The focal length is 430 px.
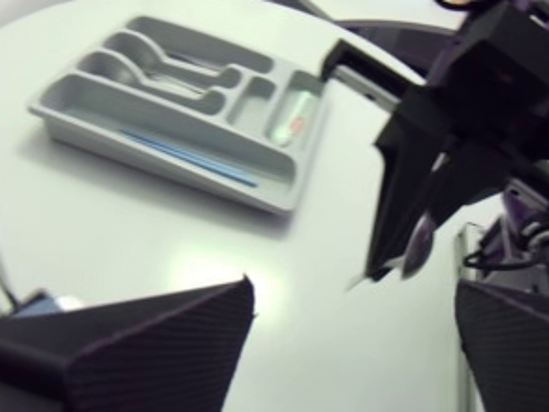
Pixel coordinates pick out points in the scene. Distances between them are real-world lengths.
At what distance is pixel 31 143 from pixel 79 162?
0.085 meters

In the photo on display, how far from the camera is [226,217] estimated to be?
18.88 inches

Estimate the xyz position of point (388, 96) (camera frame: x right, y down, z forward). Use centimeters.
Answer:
(6.0, -5.9, 21.7)

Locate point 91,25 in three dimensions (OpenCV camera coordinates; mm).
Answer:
(-357, -324, 696)

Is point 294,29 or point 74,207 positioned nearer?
point 74,207

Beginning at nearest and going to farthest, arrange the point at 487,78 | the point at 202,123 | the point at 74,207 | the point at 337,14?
the point at 487,78, the point at 74,207, the point at 202,123, the point at 337,14

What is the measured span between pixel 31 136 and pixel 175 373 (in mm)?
543

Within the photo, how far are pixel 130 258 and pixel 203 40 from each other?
386 millimetres

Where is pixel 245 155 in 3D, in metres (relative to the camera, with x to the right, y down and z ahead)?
(-0.037, -0.062, 0.524)

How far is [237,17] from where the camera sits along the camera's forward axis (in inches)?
31.40

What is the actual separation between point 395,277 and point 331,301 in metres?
0.086

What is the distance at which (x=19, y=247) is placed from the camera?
39.9 centimetres

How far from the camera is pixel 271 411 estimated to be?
0.348 meters

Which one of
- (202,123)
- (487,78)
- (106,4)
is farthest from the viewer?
(106,4)

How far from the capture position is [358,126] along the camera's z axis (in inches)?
24.85

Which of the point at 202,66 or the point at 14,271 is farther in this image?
the point at 202,66

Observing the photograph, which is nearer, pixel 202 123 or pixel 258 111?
pixel 202 123

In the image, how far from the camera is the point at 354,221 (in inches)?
19.98

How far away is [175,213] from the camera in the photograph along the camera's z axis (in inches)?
18.48

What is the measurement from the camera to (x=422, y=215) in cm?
19.6

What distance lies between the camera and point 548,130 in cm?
178.5

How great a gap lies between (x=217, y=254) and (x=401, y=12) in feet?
2.949

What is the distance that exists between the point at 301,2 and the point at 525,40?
95.1cm
